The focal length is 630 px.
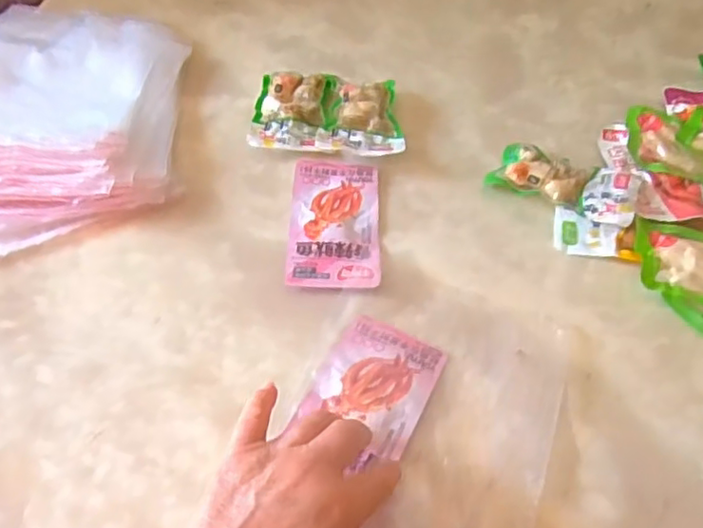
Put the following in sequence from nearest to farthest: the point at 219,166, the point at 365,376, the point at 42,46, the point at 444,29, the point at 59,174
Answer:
the point at 365,376, the point at 59,174, the point at 219,166, the point at 42,46, the point at 444,29

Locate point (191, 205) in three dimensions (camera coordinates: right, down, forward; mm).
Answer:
(-134, -49, 527)

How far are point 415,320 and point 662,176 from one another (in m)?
0.283

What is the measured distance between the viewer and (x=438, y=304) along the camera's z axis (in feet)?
1.590

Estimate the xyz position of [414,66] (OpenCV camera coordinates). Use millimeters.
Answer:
(69, -216, 687)

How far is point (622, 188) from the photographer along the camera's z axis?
549mm

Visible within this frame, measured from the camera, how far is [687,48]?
0.746 metres

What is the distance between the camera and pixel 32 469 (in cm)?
38.5

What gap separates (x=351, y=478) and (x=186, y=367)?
16.8cm

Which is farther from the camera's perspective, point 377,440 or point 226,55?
point 226,55

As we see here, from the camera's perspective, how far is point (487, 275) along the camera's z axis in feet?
1.658

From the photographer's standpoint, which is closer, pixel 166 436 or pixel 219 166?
pixel 166 436

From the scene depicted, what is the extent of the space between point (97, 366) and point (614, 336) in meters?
0.375

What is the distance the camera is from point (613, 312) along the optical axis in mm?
489

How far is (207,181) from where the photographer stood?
549 mm

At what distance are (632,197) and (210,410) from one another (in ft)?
1.273

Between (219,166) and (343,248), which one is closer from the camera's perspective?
(343,248)

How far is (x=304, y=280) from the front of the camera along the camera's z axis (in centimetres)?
48.6

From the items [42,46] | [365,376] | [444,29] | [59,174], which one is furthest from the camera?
[444,29]

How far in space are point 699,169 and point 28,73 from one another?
0.633m

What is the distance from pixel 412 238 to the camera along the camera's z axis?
52.3 centimetres

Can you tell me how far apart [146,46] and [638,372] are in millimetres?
549

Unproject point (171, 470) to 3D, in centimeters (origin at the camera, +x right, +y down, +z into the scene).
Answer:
(-11.2, 12.8, 39.2)
